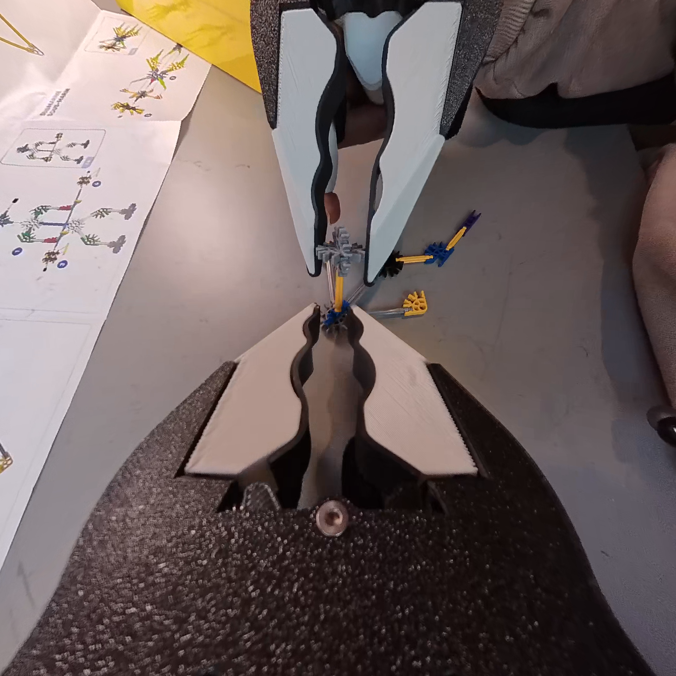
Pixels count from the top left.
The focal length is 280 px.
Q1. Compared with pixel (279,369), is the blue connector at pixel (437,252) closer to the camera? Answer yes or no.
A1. no

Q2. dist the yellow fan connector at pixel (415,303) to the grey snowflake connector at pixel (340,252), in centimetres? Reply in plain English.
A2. The direct distance between the yellow fan connector at pixel (415,303) and the grey snowflake connector at pixel (340,252) works out to 6.9 cm.

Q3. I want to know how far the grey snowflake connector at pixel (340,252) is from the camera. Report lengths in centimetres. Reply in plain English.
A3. From the viewpoint of this photo, the grey snowflake connector at pixel (340,252) is 12.9 cm away.

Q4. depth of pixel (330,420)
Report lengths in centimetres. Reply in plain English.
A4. The camera sees pixel (330,420) at a depth of 15.4 cm.

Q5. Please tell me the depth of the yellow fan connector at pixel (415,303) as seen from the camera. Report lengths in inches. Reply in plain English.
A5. Measured from the camera, the yellow fan connector at pixel (415,303) is 6.9 in away.

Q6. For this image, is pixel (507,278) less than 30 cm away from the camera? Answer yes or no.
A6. yes

